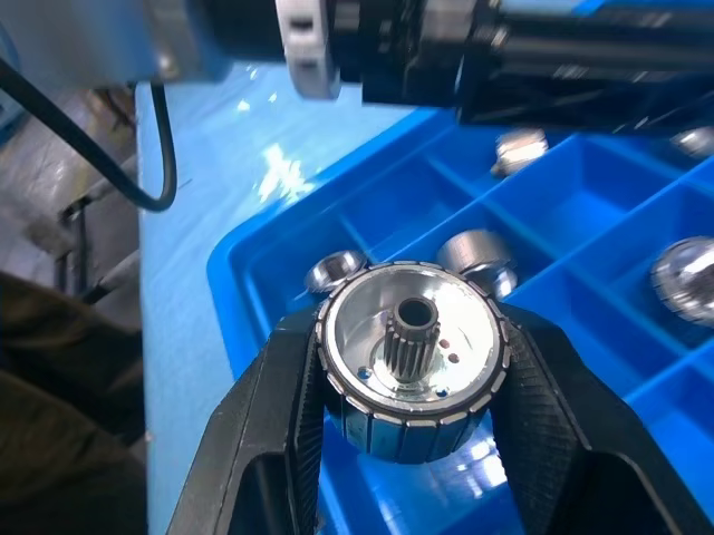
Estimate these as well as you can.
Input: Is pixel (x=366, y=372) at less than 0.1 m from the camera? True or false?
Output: true
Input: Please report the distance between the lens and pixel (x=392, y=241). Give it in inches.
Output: 9.5 in
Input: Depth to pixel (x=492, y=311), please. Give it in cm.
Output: 8.2 cm
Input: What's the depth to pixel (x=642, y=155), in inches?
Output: 7.3 in
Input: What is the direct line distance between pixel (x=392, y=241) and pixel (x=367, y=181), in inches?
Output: 1.5 in
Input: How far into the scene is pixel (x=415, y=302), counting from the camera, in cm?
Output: 7.7 cm
